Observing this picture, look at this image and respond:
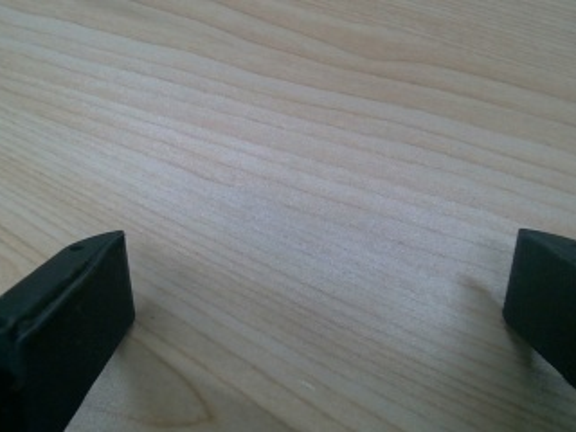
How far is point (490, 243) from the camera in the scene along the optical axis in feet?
0.341

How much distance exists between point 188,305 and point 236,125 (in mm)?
57

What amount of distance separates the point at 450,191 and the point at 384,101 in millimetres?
36

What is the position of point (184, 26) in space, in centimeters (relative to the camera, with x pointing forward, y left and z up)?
(14.1, 3.8, 6.9)

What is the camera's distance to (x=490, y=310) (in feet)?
0.315

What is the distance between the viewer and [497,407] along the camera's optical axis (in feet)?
0.283

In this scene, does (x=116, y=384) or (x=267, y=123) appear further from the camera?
(x=267, y=123)

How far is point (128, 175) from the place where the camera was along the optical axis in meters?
0.112

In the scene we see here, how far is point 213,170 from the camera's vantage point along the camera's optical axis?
0.113m

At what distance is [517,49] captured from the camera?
0.137 meters

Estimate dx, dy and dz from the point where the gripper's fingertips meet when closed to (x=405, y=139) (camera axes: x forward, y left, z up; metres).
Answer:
(0.006, -0.029, 0.030)

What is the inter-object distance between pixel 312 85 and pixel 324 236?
5.4 centimetres

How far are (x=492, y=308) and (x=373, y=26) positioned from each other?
0.104 m

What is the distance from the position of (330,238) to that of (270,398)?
4.1 centimetres

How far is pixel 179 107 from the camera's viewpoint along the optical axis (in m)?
0.124

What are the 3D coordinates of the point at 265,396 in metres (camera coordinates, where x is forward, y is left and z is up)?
(0.086, 0.005, -0.040)

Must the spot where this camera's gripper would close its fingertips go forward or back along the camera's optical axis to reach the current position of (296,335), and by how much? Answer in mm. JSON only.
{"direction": "back", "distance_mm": 20}

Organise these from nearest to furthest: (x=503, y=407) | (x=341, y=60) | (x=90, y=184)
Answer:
(x=503, y=407), (x=90, y=184), (x=341, y=60)

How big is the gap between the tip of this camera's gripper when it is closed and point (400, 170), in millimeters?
33

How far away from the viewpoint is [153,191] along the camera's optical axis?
110 mm

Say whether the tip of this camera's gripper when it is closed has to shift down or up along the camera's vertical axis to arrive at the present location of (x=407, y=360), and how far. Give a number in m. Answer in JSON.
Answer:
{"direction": "down", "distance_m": 0.027}

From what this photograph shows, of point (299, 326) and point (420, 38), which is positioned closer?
point (299, 326)

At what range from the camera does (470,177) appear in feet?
0.371

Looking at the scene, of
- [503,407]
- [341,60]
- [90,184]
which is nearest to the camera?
[503,407]

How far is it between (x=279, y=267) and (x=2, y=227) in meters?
0.076

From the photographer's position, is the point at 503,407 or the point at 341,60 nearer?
the point at 503,407

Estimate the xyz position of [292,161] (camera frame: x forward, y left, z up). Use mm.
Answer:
(115, -1, 16)
